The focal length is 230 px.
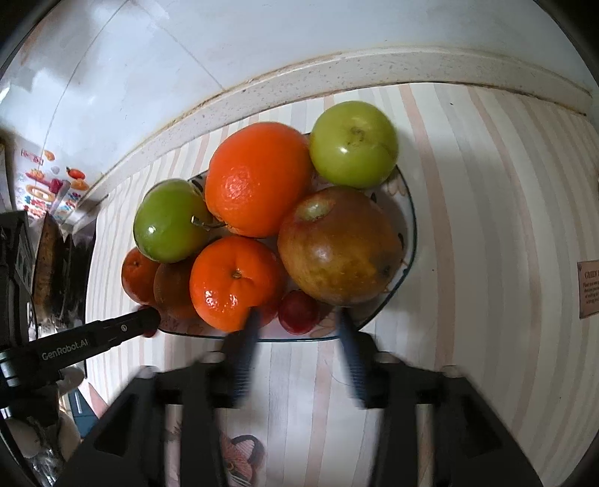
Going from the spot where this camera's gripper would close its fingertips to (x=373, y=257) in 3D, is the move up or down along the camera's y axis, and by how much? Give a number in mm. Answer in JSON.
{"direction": "up", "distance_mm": 35}

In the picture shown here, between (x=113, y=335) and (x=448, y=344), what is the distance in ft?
0.740

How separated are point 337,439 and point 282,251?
0.475ft

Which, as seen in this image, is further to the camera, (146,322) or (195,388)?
(146,322)

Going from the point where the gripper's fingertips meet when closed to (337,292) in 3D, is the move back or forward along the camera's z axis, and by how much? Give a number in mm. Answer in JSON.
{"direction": "back", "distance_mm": 23}

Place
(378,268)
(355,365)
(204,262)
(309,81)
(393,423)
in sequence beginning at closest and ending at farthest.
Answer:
(393,423), (355,365), (378,268), (204,262), (309,81)

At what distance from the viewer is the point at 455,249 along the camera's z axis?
0.443 ft

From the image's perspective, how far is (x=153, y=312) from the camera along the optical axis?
0.158 m

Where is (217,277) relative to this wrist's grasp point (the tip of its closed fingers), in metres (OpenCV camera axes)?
(-0.048, -0.023, -0.001)

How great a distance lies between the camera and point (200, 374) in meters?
0.069

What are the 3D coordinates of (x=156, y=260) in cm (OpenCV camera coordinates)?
(-10.0, 0.4, 14.2)

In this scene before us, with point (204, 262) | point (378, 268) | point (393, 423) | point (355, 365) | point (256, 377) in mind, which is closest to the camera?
point (393, 423)

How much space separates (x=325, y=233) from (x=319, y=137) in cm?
5.3

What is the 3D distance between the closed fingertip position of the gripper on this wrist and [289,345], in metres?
0.048

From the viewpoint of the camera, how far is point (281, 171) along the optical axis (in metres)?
0.122

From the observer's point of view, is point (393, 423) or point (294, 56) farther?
point (294, 56)

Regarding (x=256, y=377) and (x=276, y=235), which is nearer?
(x=276, y=235)

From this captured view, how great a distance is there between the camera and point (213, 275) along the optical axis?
12.9 centimetres

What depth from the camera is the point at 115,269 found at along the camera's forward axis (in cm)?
30.4

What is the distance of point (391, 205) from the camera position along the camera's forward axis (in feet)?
0.458

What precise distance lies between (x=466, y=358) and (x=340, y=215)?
129mm

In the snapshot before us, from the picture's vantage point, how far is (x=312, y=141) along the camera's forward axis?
119 mm

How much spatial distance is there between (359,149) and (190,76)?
23.8cm

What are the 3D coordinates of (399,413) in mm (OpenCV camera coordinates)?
(29, 45, 50)

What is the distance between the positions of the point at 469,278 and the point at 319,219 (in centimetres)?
11.4

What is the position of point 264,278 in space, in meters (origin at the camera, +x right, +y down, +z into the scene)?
(-0.019, 0.013, 0.132)

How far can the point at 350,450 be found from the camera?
0.410 ft
